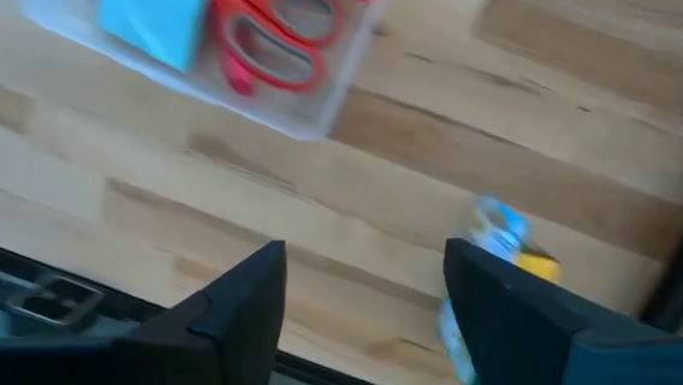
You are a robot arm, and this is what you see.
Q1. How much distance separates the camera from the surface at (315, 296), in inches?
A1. 12.5 inches

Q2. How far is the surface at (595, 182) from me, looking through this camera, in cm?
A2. 29.1 centimetres

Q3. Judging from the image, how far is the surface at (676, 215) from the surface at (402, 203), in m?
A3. 0.206 metres

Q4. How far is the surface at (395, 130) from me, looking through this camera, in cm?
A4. 28.4 centimetres

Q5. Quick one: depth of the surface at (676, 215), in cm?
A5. 29.6 centimetres

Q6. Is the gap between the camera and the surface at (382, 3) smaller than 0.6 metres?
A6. yes

